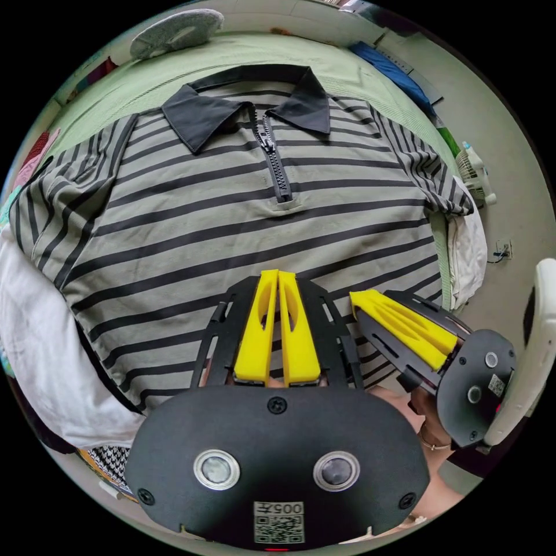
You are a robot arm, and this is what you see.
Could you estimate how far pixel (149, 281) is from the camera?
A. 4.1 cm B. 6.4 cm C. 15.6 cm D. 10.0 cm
C
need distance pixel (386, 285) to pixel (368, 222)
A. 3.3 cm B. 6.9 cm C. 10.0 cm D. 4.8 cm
C
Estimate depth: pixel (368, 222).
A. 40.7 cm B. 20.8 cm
B
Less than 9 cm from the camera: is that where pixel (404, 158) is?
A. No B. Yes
A
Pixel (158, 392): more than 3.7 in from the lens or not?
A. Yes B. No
A
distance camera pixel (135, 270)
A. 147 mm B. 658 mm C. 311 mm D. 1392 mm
A
